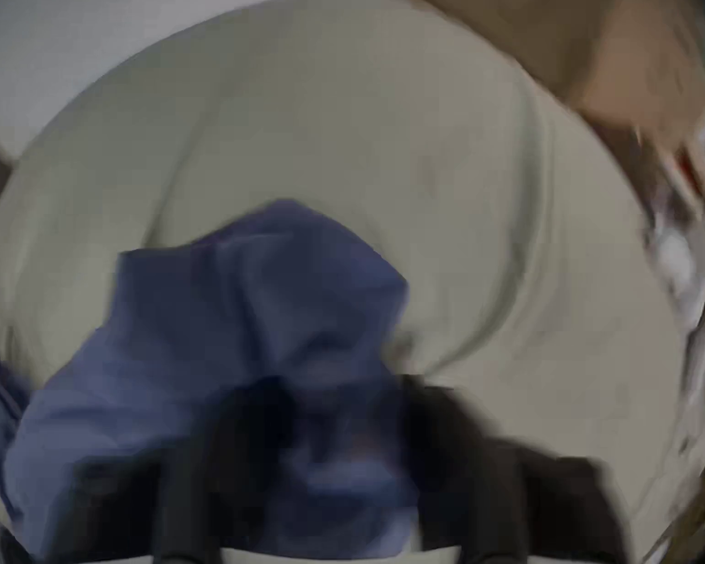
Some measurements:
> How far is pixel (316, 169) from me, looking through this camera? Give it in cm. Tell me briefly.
The image puts pixel (316, 169) at a depth of 13 centimeters.
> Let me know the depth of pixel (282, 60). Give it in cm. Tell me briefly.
The distance from the camera to pixel (282, 60) is 17 centimeters.
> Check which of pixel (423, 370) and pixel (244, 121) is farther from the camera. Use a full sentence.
Looking at pixel (423, 370) and pixel (244, 121), the one further back is pixel (244, 121).
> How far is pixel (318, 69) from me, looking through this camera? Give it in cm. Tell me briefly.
The z-distance from the camera to pixel (318, 69) is 16 centimeters.
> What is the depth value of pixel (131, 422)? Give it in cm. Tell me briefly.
The depth at pixel (131, 422) is 8 centimeters.
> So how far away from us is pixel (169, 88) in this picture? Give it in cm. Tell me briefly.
The depth at pixel (169, 88) is 17 centimeters.
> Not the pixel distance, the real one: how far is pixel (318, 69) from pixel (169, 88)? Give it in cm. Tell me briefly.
The Euclidean distance from pixel (318, 69) to pixel (169, 88) measures 16 centimeters.
